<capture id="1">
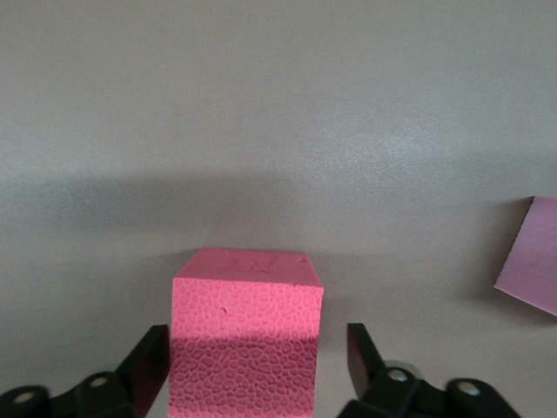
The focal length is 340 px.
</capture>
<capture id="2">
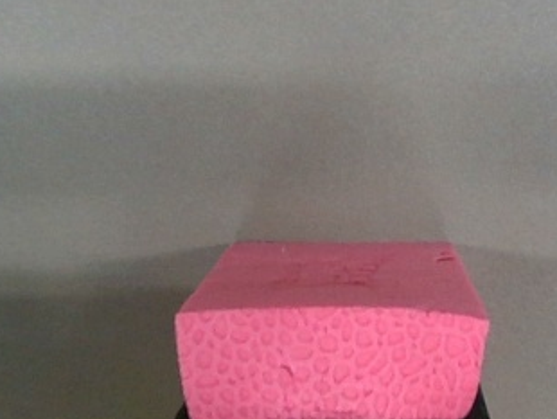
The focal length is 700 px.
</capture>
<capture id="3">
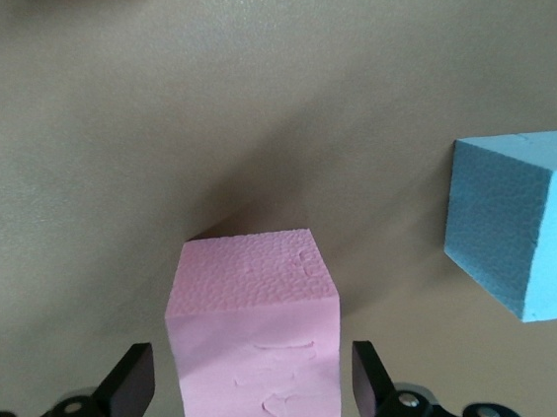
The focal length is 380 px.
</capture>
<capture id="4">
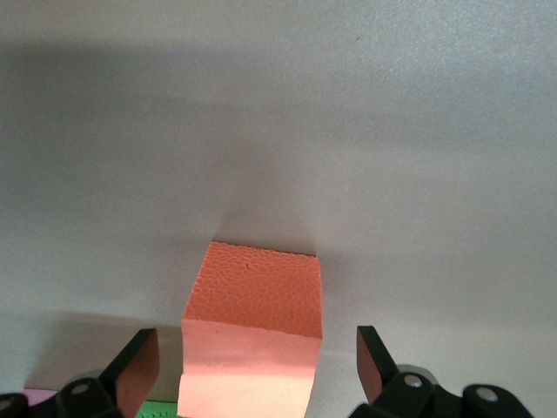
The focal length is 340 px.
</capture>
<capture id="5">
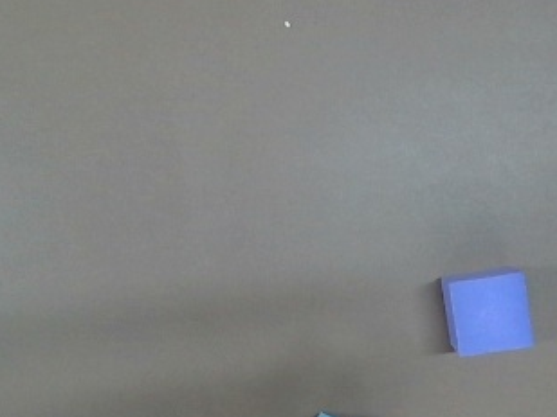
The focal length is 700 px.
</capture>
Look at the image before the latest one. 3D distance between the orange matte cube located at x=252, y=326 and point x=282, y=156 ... 0.079 m
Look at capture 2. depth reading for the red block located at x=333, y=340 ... 0.127 m
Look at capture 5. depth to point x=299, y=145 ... 0.604 m
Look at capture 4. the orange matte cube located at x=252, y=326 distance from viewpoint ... 0.131 m
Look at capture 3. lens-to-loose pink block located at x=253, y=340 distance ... 0.129 m
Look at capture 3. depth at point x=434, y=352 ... 0.216 m
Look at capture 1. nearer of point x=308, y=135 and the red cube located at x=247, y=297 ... The red cube located at x=247, y=297
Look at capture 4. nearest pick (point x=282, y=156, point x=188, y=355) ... Point x=188, y=355
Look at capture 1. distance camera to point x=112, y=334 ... 0.191 m
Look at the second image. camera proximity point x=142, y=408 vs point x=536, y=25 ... Point x=536, y=25
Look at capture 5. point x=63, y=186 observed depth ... 0.627 m
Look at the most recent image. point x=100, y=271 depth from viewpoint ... 0.623 m
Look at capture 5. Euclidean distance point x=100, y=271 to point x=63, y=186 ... 0.081 m
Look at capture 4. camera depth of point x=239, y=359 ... 0.137 m
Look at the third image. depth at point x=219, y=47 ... 0.151 m
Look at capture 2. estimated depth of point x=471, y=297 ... 0.136 m
